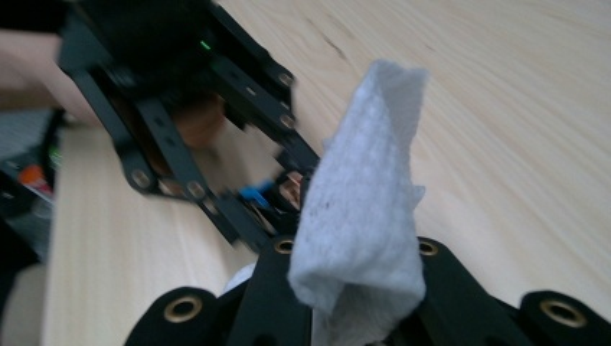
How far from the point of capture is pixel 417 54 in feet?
0.988

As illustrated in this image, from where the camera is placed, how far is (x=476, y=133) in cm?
23.5

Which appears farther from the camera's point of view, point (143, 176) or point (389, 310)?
point (143, 176)

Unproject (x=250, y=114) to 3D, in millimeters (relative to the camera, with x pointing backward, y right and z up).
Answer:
(-159, -28, 30)

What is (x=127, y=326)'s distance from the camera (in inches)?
6.71

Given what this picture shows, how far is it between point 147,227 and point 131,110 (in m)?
0.097

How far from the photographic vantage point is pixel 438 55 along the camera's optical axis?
29.7 centimetres

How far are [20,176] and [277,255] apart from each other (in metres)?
1.341

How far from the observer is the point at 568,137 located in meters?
0.225

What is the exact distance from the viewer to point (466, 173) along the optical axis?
0.702 feet

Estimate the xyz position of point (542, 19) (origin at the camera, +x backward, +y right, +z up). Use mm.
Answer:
(-320, 245, 158)

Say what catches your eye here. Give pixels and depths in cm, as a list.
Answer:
- white textured wet wipe (360, 209): 6.1 cm

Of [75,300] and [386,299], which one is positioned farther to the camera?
[75,300]

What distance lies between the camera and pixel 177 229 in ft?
0.671

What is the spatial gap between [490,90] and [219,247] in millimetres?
249

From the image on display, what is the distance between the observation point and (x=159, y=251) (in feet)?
0.643

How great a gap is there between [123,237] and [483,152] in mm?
254

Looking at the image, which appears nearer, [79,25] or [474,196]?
[79,25]
